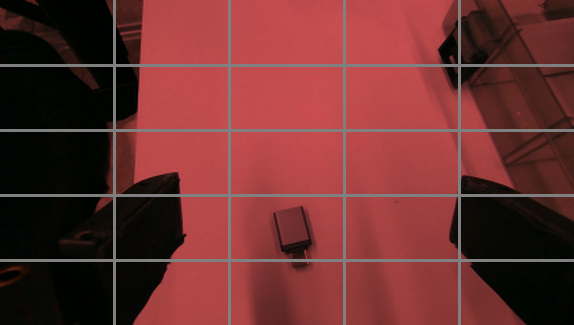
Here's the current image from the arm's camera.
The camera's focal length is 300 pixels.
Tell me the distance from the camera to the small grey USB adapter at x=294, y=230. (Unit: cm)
13.4 centimetres

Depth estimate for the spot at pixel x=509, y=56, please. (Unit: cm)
12.9 centimetres

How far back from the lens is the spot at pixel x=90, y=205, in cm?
20.4 centimetres

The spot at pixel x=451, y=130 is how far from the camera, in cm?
15.6 centimetres

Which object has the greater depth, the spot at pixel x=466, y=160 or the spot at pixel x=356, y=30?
the spot at pixel x=356, y=30

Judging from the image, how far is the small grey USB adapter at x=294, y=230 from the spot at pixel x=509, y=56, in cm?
12.3 centimetres

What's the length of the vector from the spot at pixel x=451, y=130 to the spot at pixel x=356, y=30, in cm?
8.5 centimetres

